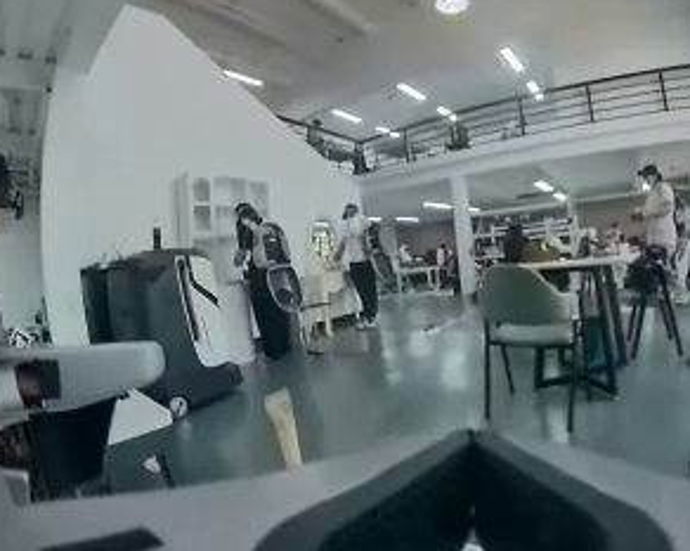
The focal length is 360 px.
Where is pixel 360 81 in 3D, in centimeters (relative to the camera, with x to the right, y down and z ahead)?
(13.0, -444.0, 779.0)

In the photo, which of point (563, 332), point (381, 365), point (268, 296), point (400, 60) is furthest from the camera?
point (400, 60)

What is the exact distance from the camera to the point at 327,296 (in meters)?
4.72

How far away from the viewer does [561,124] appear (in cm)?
528.5

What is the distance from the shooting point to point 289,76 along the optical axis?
874.0 centimetres

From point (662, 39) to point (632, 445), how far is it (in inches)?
266.50

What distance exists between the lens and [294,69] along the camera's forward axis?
840.5 centimetres

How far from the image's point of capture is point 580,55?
4711mm

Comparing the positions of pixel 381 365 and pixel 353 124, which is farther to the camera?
pixel 353 124

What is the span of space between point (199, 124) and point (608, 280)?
402.1cm

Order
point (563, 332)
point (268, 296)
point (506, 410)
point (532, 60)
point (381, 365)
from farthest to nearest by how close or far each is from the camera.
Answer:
point (532, 60)
point (268, 296)
point (381, 365)
point (506, 410)
point (563, 332)

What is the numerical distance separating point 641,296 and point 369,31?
7.99 meters

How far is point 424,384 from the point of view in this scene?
239.2 centimetres

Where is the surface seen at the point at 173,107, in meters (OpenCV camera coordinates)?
(-1.791, -1.600, 3.487)

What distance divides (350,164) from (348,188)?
2.55 m

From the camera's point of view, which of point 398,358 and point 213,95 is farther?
point 213,95

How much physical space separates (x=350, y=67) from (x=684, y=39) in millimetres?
7023

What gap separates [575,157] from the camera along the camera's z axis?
513.5 cm

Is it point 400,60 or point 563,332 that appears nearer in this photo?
point 563,332

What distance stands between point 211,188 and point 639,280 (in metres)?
3.97

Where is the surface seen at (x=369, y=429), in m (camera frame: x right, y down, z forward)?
(0.100, 0.824, 1.887)

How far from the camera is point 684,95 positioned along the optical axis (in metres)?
3.58

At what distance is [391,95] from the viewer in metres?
8.36
